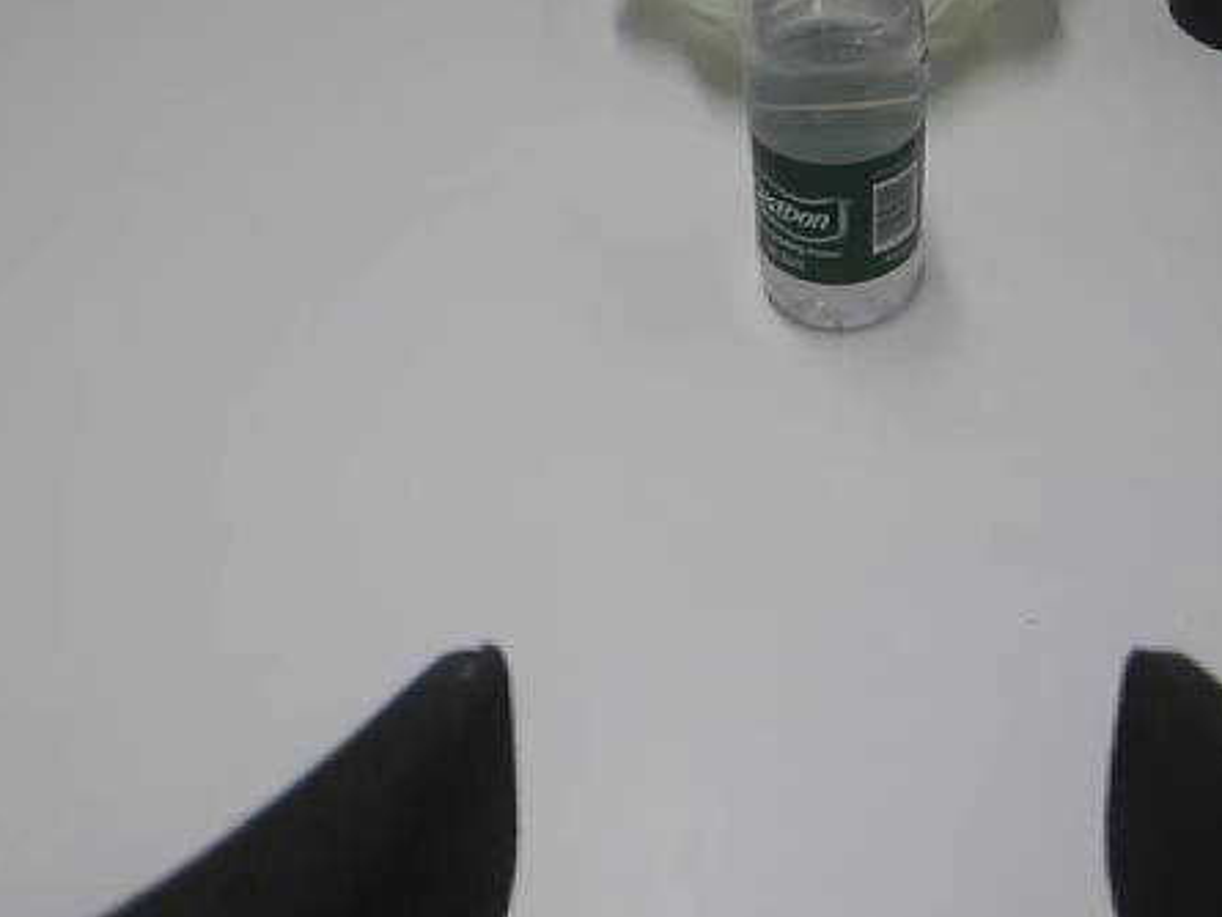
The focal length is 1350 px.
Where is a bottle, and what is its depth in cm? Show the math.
Position in the image: (836, 9)
Opposite edges: (748, 64), (926, 64)
Span in the image = 926 - 748 = 178 px
Physical span: about 5.5 cm
Depth = focal length * physical span / span in the image = 1350 * 5.5 / 178 = 41.7 cm
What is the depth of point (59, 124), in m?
0.579
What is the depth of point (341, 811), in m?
0.089
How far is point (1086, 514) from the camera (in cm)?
42.4
